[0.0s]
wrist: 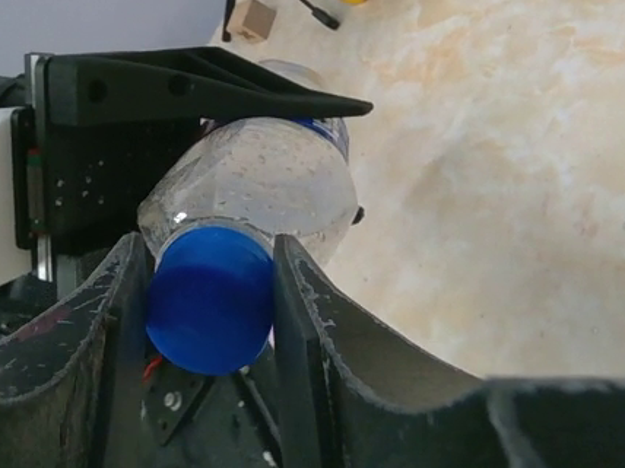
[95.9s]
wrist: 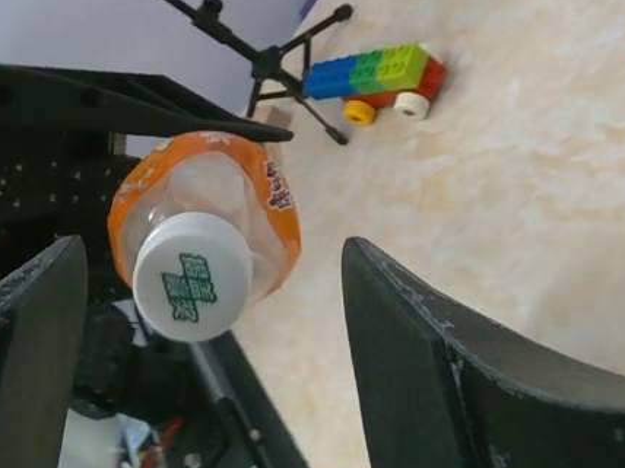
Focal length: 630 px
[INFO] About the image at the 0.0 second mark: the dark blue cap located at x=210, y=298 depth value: 137 mm.
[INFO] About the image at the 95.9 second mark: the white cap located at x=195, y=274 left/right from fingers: Left: 5 mm.
